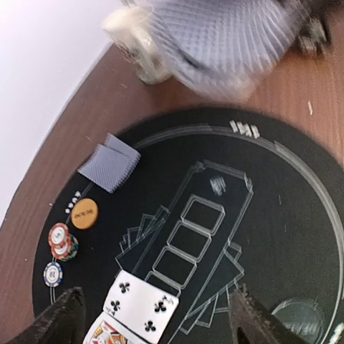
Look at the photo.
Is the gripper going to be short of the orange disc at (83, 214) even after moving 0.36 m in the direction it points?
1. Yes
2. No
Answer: 2
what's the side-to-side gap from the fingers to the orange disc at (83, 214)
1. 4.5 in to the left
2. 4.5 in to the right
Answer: 1
